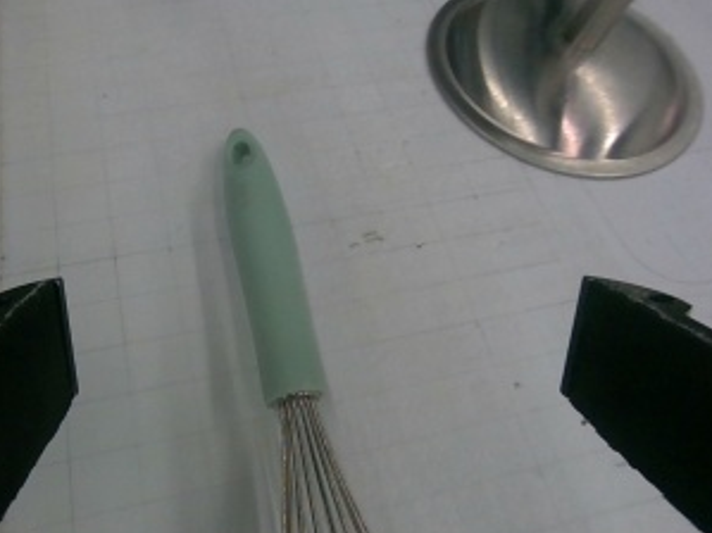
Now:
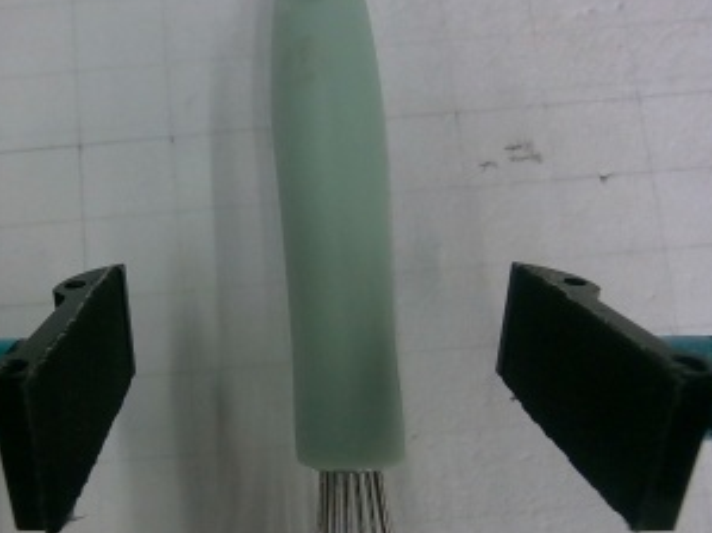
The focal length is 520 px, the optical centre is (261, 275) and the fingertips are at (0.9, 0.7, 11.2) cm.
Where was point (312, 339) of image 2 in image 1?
[265, 329]
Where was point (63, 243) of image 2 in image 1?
[107, 313]
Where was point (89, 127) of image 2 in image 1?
[120, 247]
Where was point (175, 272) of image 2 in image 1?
[178, 321]
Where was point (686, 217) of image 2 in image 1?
[468, 261]
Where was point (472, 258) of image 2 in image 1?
[353, 295]
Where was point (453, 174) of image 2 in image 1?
[335, 252]
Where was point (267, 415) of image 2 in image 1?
[244, 400]
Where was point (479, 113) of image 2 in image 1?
[344, 219]
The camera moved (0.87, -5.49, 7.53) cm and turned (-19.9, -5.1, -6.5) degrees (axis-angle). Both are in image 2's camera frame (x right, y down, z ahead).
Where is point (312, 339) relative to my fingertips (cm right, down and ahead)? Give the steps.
In image 1: (265, 329)
Lens distortion: small
Without the rotation = (265, 329) rotated by (19.9, 5.1, 6.5) degrees = (317, 149)
Disparity in y = 149 - 339 = -190 px
Pixels from centre = 149 - 275 = -126 px
Depth = (focal length × move down - pixels from centre × move ahead) / disparity = (520 × (-5.49) - (-126) × 7.53) / (-190) = (-2854.8 - (-948.78)) / (-190) = -1906.02 / (-190) = 10.0 cm
Right of the camera = (x - centre x) × depth / focal length = (312 - 261) × 10.0 / 520 = 1.0 cm
Down from the camera = (y - centre y) × depth / focal length = (339 - 275) × 10.0 / 520 = 1.2 cm
From the fingertips = (right, down, depth) - fingertips = (1.0, 1.2, 10.0) - (0.9, 0.7, 11.2) = (0.1, 0.5, -1.2) cm
If I closed now, would that point be between the fingertips? yes
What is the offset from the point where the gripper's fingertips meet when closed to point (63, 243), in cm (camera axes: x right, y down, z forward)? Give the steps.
In image 1: (107, 313)
Lens distortion: small
Without the rotation = (107, 313) rotated by (19.9, 5.1, 6.5) degrees = (158, 114)
Disparity in y = 114 - 243 = -129 px
Pixels from centre = 114 - 275 = -161 px
Depth = (focal length × move down - pixels from centre × move ahead) / disparity = (520 × (-5.49) - (-161) × 7.53) / (-129) = (-2854.8 - (-1212.33)) / (-129) = -1642.47 / (-129) = 12.7 cm
Right of the camera = (x - centre x) × depth / focal length = (63 - 261) × 12.7 / 520 = -4.8 cm
Down from the camera = (y - centre y) × depth / focal length = (243 - 275) × 12.7 / 520 = -0.8 cm
From the fingertips = (right, down, depth) - fingertips = (-4.8, -0.8, 12.7) - (0.9, 0.7, 11.2) = (-5.7, -1.5, 1.5) cm
If I closed now, would that point be between the fingertips? no
